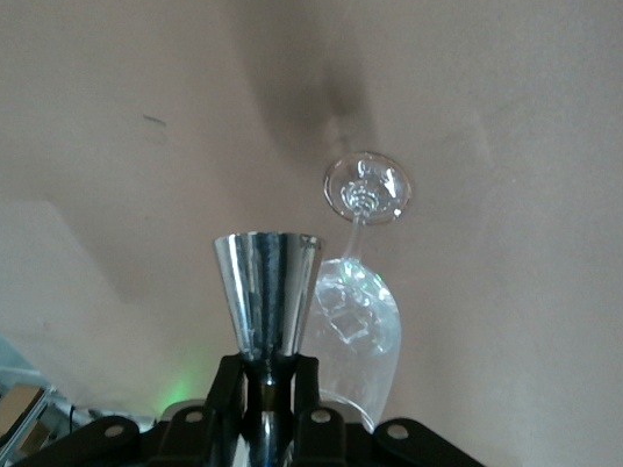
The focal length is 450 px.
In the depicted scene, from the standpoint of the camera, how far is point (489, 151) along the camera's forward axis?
32.0 cm

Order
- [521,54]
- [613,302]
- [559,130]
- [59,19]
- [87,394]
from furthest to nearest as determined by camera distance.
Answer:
[87,394] > [613,302] > [59,19] > [559,130] > [521,54]

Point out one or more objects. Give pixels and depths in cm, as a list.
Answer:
- small metal cup [266, 295]: 14.8 cm

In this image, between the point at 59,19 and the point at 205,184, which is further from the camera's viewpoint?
the point at 205,184

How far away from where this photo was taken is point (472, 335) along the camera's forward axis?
0.453m

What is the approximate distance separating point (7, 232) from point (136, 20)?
1.156ft

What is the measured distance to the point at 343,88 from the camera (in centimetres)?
31.3

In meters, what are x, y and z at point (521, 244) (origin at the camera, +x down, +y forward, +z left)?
(0.009, 0.366, -0.168)

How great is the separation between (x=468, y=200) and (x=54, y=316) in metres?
0.591

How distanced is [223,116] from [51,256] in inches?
13.07

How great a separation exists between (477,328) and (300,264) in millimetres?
347

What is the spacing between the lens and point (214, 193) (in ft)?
1.332

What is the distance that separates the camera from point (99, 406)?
842 millimetres

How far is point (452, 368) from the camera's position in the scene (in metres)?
0.499

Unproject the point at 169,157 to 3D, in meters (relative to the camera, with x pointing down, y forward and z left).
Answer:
(-0.067, 0.389, 0.125)

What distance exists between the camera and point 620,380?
0.448 m

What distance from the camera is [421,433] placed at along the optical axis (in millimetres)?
111

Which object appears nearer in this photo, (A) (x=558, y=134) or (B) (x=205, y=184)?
(A) (x=558, y=134)
